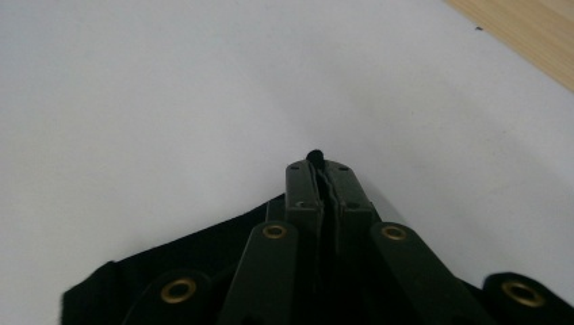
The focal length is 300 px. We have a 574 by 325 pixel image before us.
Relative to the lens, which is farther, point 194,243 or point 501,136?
point 501,136

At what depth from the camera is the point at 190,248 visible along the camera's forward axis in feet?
0.303

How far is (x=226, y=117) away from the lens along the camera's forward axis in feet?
0.458

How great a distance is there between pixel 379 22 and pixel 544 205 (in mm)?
116

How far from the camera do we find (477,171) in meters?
0.123

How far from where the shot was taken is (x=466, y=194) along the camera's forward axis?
11.9 cm

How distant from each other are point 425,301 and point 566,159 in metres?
0.122

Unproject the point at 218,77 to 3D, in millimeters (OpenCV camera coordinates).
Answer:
(-35, -43, 149)

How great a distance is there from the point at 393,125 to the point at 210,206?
8.8 centimetres

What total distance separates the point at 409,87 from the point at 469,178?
0.164 feet

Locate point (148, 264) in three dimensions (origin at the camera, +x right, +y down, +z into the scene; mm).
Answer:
(-43, 32, 90)

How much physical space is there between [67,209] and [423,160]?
6.05 inches

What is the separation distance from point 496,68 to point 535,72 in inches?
0.70

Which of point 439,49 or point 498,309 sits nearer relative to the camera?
point 498,309

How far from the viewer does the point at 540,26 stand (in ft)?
0.602

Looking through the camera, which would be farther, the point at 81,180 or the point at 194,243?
the point at 81,180

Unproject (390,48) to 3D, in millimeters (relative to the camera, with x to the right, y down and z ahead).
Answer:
(54, -59, 152)

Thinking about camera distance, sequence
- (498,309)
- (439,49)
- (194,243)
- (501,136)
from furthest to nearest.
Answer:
(439,49), (501,136), (194,243), (498,309)

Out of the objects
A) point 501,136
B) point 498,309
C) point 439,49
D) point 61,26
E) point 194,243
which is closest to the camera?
point 498,309

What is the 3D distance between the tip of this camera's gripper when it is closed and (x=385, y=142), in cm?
4.2

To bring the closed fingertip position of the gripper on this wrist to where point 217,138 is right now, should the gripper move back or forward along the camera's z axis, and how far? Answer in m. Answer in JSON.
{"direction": "forward", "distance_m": 0.023}

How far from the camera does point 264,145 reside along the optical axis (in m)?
0.133

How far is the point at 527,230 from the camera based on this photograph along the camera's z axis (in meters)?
0.112

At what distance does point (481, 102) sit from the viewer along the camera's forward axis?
0.448ft

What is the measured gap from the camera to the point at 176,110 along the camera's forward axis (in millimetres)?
142

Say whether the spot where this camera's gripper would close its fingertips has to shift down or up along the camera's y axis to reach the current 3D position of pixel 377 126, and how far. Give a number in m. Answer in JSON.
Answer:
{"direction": "up", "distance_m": 0.023}

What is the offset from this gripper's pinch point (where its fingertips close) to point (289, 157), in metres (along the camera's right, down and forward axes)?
(-0.008, -0.009, 0.017)
